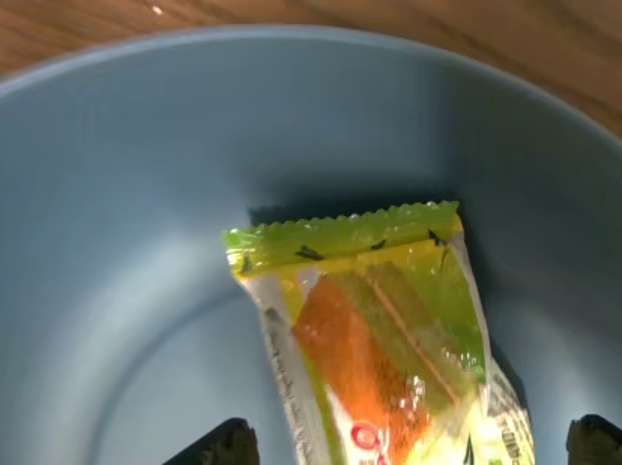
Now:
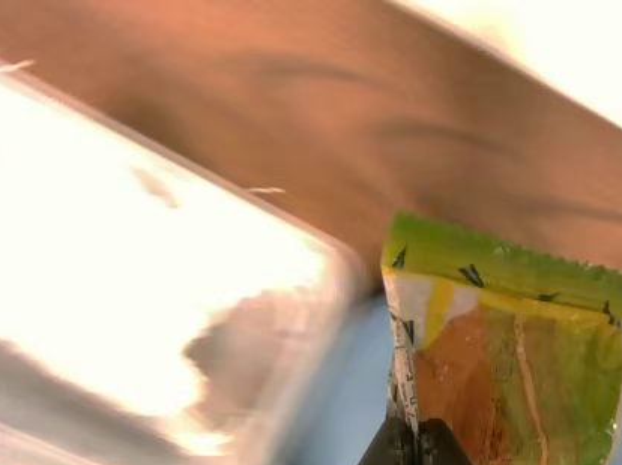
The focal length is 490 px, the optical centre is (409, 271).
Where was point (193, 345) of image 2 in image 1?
out of view
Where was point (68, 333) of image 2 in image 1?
out of view
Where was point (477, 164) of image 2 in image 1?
out of view
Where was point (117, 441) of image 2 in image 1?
out of view
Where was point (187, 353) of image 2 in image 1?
out of view
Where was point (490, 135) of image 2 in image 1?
out of view
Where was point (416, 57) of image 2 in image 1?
out of view
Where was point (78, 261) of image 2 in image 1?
out of view
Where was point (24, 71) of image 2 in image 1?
out of view
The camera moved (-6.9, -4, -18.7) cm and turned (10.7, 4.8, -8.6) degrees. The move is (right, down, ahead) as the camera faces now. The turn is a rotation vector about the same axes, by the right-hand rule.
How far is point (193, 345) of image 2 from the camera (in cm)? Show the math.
Match in image 1: out of view, so can't triangulate
Depth ~ 28.1 cm
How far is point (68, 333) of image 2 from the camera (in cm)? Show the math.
Match in image 1: out of view, so can't triangulate
Depth ~ 26.7 cm
